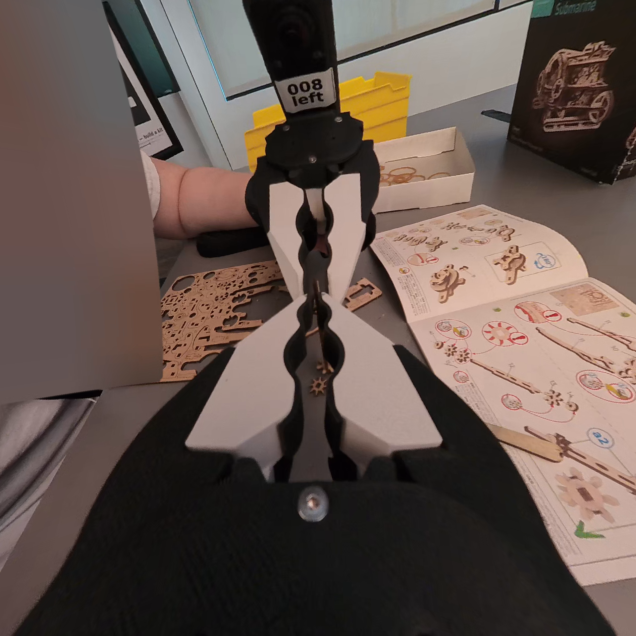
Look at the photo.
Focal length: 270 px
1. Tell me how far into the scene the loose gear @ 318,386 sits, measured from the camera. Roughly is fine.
The depth is 20cm.
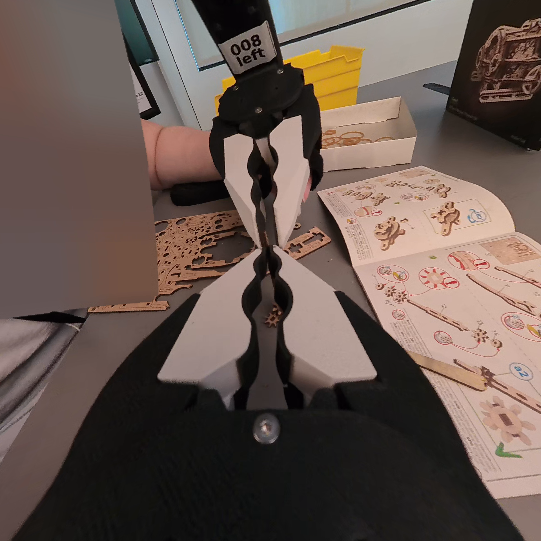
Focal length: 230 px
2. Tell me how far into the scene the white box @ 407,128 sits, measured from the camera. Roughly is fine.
The depth is 35cm.
